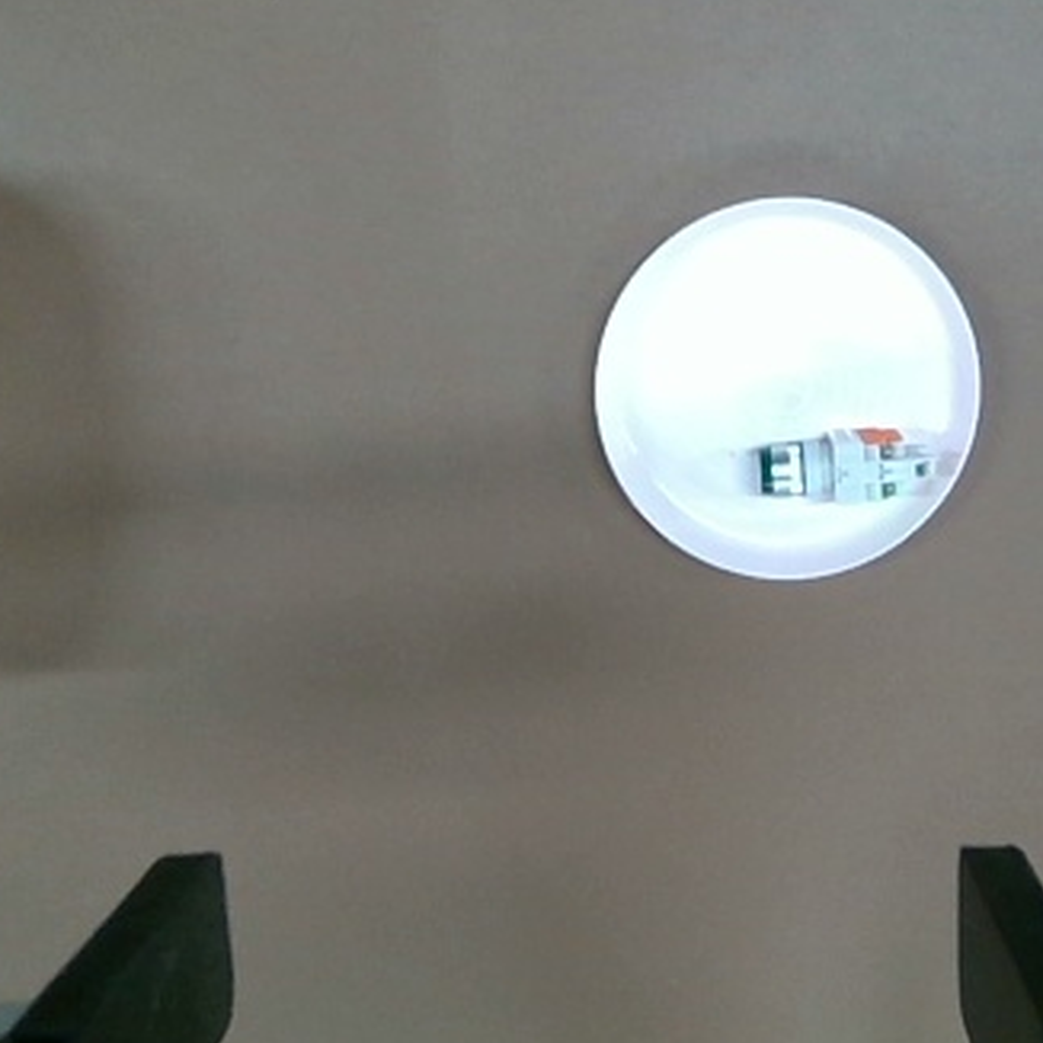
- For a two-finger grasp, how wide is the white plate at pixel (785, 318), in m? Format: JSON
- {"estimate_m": 0.185}
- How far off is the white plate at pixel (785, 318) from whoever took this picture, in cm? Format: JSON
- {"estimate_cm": 60.5}
